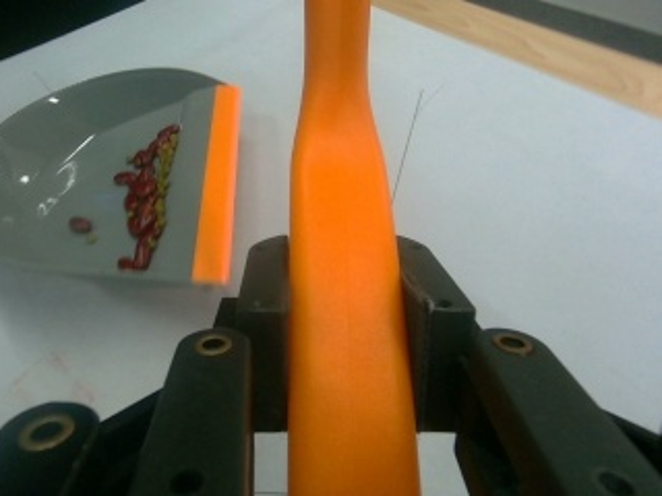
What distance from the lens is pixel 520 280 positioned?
0.250 meters

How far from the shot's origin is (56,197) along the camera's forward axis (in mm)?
270

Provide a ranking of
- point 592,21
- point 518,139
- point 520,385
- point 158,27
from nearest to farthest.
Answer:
point 520,385, point 518,139, point 158,27, point 592,21

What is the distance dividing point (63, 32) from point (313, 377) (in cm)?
53.5

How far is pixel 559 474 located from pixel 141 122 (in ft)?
1.053

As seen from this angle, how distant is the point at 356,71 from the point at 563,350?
0.590 ft

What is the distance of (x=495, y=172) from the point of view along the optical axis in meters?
0.300

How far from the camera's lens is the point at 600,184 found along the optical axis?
0.288 m

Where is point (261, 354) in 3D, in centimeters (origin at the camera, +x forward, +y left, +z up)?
(7.7, 1.2, -1.8)

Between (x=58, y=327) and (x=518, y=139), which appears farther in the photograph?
(x=518, y=139)

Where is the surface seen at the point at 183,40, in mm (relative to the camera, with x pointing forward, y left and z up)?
(425, 144, 202)

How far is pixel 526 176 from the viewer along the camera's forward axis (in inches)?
11.67

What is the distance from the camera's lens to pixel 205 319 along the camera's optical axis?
24.1 cm

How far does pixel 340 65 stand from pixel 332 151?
0.076 ft

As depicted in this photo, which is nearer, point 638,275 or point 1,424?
point 1,424

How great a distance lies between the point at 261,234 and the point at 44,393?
145mm

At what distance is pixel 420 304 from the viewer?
79 millimetres

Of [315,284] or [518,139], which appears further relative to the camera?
[518,139]

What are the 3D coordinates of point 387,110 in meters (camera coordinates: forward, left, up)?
(0.345, -0.042, 0.104)

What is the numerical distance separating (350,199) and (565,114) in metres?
0.297

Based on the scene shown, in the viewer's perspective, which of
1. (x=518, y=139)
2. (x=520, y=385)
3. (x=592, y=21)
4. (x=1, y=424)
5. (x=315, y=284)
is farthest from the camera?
(x=592, y=21)

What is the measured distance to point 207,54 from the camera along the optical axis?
1.332ft

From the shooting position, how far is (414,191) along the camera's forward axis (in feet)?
0.960
